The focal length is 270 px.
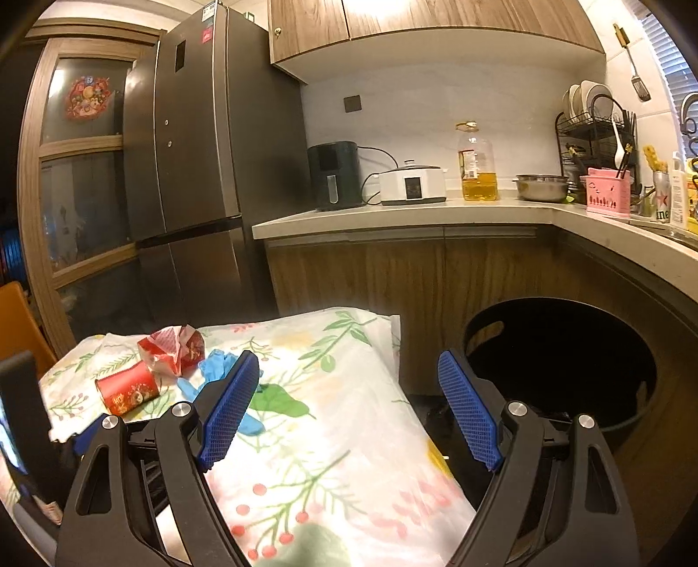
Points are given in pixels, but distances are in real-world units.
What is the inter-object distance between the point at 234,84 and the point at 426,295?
39.25 inches

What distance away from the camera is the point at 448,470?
188 millimetres

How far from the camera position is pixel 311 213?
42.13 inches

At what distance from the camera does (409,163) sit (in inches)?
39.85

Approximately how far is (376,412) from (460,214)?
609mm

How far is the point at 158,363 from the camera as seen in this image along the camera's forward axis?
0.965ft

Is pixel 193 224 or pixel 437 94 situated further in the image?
pixel 437 94

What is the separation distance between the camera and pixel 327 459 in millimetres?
203

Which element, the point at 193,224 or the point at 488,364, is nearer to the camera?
the point at 488,364

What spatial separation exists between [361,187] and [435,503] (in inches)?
45.69

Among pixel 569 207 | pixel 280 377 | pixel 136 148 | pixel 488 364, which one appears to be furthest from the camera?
pixel 136 148

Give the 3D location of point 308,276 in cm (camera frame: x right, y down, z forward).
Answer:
(-14.0, -2.6, 92.0)

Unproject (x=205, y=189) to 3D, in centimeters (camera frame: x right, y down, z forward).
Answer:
(-47.5, -31.3, 77.1)

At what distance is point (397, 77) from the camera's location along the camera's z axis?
1.047 metres

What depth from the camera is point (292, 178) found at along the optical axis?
1.153 metres

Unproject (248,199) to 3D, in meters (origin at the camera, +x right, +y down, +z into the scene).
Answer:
(-0.353, -0.295, 0.876)

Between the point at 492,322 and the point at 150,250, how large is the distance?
127.1cm

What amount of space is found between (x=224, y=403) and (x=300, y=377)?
27.5 centimetres

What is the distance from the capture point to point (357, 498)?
0.162 metres

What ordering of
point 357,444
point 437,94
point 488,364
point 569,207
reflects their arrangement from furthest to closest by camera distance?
point 437,94, point 569,207, point 488,364, point 357,444

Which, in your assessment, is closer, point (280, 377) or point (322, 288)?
point (280, 377)

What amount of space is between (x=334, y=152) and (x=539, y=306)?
40.15 inches

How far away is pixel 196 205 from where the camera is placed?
800 mm
